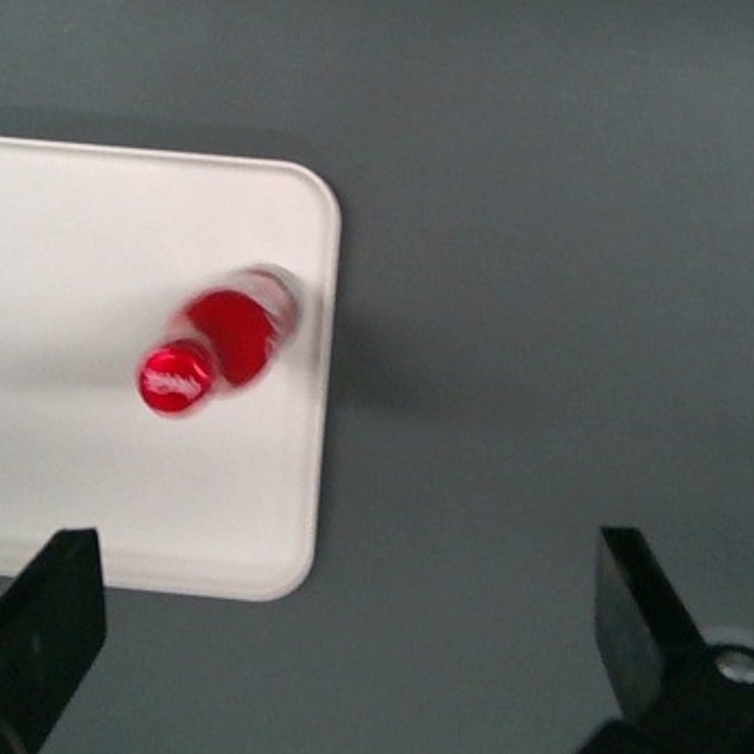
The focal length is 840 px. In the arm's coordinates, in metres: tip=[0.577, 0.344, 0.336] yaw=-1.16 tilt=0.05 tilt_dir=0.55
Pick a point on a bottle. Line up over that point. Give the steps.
Bottle: at (221, 341)
Where the gripper would land: (385, 297)
Offset right in the picture: about -0.067 m
Offset up in the picture: about 0.002 m
Picture right, in the arm's axes = (cos(yaw), sin(yaw)) = (cos(-1.16), sin(-1.16)) = (0.399, -0.917)
Picture up, in the arm's axes = (-sin(yaw), cos(yaw)) = (0.917, 0.399)
Move = offset right * picture right + offset up * picture up = -0.067 * (0.399, -0.917) + 0.002 * (0.917, 0.399) = (-0.025, 0.062) m
Target = tip + move = (0.577, 0.344) + (-0.025, 0.062) = (0.552, 0.406) m
Length of the move = sqrt((-0.025)^2 + 0.062^2) = 0.067 m
Lined up already (within 0.02 m)? 0.067 >= 0.02, so no
